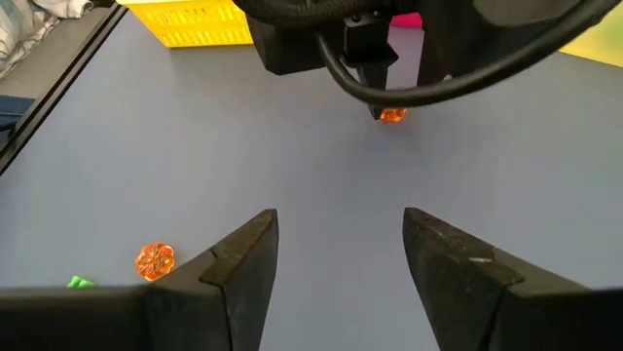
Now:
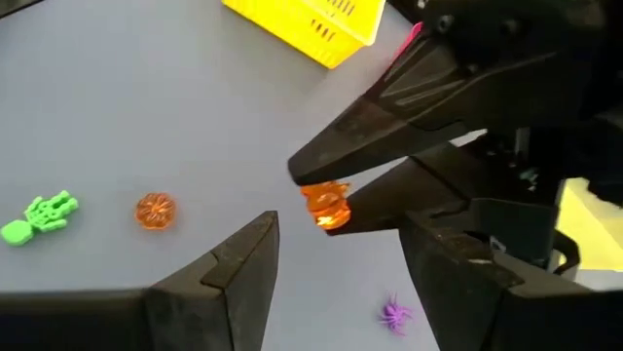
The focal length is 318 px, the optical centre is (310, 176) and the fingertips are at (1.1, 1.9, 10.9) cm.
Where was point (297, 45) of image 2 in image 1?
[243, 40]
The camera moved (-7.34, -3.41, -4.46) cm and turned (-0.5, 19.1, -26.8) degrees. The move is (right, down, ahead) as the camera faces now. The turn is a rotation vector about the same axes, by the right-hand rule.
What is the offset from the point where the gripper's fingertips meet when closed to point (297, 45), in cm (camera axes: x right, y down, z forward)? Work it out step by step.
Same point in image 1: (243, 40)
Lens distortion: small
With the camera's turn undone = (243, 40) rotated by (0.5, -19.1, 26.8) degrees = (205, -20)
Parallax in x = 205 - 297 = -92 px
Pixels from centre = 205 - 310 = -105 px
Depth = (focal length * move right - pixels from centre * move ahead) / parallax = (318 * (-7.34) - (-105) * (-4.46)) / (-92) = (-2334.12 - 468.3) / (-92) = -2802.42 / (-92) = 30.5 cm
Right of the camera = (x - centre x) * depth / focal length = (297 - 310) * 30.5 / 318 = -1.2 cm
Down from the camera = (y - centre y) * depth / focal length = (45 - 176) * 30.5 / 318 = -12.6 cm
From the fingertips = (right, down, depth) - fingertips = (-1.2, -12.6, 30.5) - (1.1, 1.9, 10.9) = (-2.3, -14.5, 19.6) cm
Between the fingers? no
